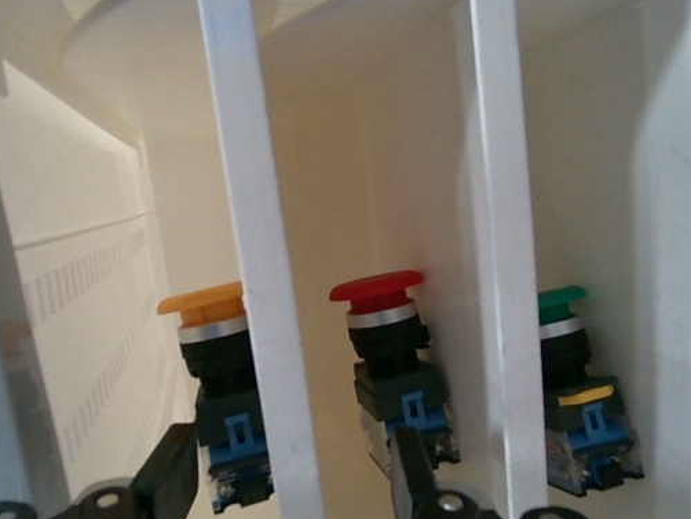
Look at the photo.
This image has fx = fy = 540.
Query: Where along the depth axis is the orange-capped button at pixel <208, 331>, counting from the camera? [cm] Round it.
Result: ~19cm.
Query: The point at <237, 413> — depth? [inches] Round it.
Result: ~7in.
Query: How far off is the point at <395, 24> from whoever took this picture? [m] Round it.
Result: ~0.17m.
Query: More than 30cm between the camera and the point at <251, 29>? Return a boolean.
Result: False
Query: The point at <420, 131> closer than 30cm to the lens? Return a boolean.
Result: True
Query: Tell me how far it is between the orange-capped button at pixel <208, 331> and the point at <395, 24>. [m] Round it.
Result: ~0.12m.
